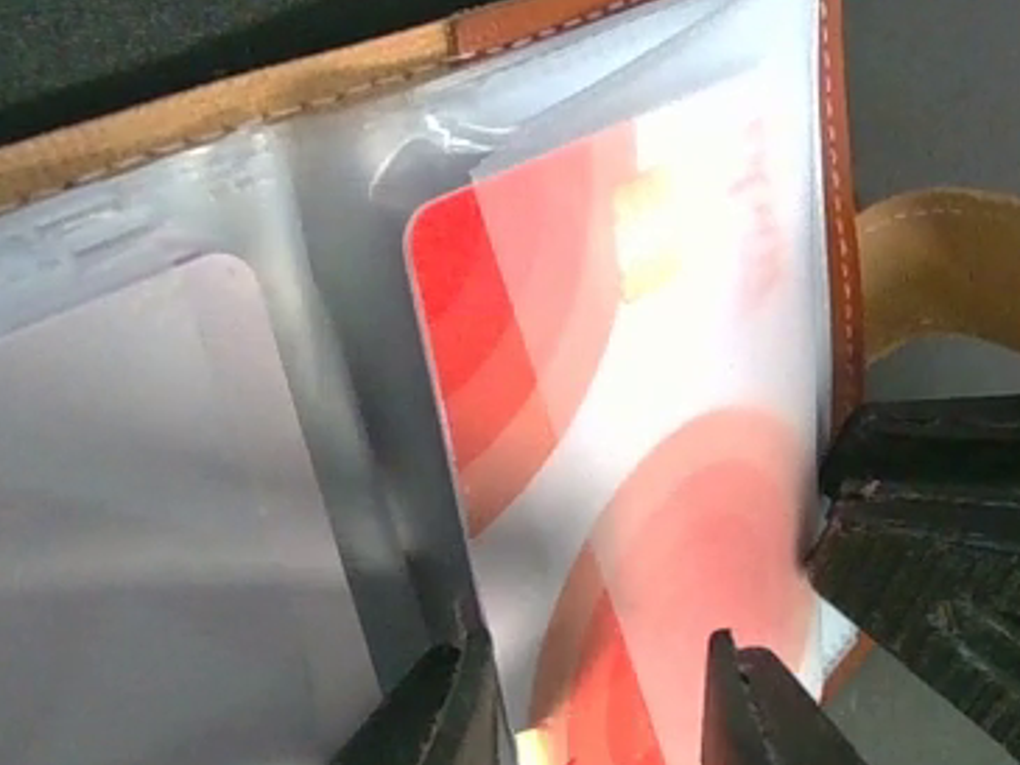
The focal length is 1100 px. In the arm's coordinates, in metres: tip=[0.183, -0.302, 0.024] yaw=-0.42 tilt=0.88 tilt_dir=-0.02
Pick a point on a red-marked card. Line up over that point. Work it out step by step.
Red-marked card: pixel (621, 294)
Going straight down, the gripper lands at: (536, 674)
Error right in the picture ≈ 0.010 m
Error up in the picture ≈ 0.034 m
Picture right, in the arm's axes = (cos(yaw), sin(yaw)) = (cos(-0.42), sin(-0.42)) = (0.913, -0.408)
Picture up, in the arm's axes = (-sin(yaw), cos(yaw)) = (0.408, 0.913)
Move = error right × picture right + error up × picture up = 0.010 × (0.913, -0.408) + 0.034 × (0.408, 0.913) = (0.023, 0.027) m
New position = tip + move = (0.183, -0.302) + (0.023, 0.027) = (0.206, -0.275) m
Length of the move = √(0.023² + 0.027²) = 0.035 m
Already lined up (within 0.02 m)? 0.035 ≥ 0.02, so no
